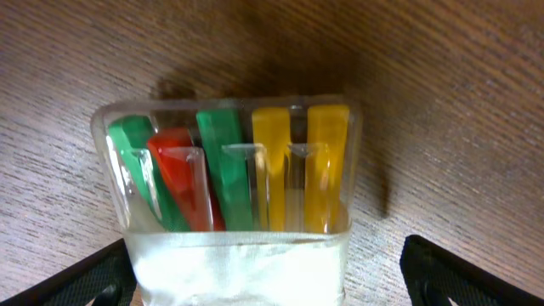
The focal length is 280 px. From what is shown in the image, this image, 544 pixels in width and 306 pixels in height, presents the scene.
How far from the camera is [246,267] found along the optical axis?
7.5cm

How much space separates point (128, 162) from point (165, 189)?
0.01 m

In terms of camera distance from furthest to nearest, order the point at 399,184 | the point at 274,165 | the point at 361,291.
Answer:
1. the point at 361,291
2. the point at 399,184
3. the point at 274,165

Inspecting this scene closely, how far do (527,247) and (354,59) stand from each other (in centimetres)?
10.1

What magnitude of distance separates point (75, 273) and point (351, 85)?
91 mm

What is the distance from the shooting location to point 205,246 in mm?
73

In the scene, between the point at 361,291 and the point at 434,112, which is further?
the point at 361,291

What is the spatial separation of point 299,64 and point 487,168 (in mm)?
74

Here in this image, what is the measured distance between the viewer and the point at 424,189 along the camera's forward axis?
9.9 centimetres

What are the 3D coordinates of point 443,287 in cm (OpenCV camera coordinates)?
(4.6, 3.6, 7.4)

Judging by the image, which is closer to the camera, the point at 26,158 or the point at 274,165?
the point at 274,165

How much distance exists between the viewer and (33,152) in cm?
10.2

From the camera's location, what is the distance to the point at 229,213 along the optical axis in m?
0.07

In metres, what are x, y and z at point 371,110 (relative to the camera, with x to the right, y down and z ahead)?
(0.032, -0.014, 0.089)

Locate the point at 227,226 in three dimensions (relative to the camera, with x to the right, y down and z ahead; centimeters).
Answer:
(-1.2, 1.9, 7.3)

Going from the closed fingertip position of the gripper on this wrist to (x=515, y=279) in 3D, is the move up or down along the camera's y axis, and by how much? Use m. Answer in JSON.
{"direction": "down", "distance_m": 0.018}

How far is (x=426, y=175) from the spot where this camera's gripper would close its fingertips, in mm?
61

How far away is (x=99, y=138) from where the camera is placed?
0.320 ft

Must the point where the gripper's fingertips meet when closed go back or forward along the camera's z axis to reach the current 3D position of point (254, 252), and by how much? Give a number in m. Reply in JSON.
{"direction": "back", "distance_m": 0.021}

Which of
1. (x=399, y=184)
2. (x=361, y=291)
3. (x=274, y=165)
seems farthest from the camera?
(x=361, y=291)

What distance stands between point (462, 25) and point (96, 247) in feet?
0.52

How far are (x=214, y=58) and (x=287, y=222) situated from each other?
0.05m

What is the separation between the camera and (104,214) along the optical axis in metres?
0.11

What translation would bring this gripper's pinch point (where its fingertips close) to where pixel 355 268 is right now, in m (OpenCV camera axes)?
(0.035, 0.014, 0.020)

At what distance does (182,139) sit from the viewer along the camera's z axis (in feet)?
0.23

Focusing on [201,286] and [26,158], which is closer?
[201,286]

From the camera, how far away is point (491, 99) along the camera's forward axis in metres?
0.09
